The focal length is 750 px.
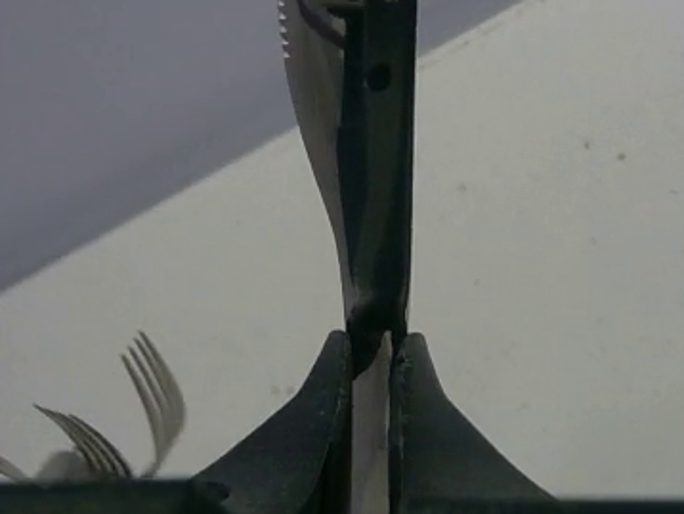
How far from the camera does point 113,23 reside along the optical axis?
1.895ft

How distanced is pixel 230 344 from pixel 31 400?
0.531 ft

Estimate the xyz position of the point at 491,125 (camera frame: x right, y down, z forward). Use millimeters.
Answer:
(110, -96, 538)

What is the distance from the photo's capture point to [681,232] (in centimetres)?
41.9

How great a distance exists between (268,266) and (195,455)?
143 mm

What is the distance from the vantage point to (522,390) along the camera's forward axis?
401 mm

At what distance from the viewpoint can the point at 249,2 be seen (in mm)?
597

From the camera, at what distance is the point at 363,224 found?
5.32 inches

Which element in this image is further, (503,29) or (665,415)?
(503,29)

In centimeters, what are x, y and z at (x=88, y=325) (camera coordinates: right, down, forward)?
(-18.9, 5.2, 58.2)

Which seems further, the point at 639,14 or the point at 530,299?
the point at 639,14

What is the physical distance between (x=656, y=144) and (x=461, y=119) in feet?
0.486

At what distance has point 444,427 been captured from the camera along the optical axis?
9.6 cm

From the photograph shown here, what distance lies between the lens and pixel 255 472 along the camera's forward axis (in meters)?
0.084

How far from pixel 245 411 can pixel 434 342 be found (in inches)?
4.98

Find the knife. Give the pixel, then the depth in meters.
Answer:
(352, 85), 0.126 meters

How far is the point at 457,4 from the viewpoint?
64.4cm

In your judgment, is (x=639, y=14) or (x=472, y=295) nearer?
(x=472, y=295)
